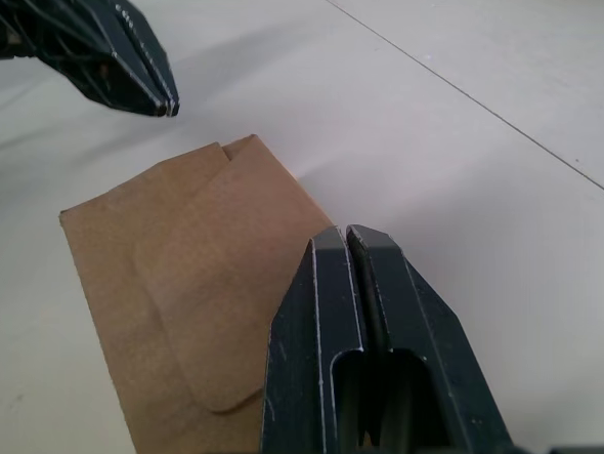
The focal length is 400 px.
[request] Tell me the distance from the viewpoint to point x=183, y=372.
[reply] 9.3 cm
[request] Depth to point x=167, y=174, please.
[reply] 13.6 cm
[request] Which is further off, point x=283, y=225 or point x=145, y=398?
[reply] Point x=283, y=225
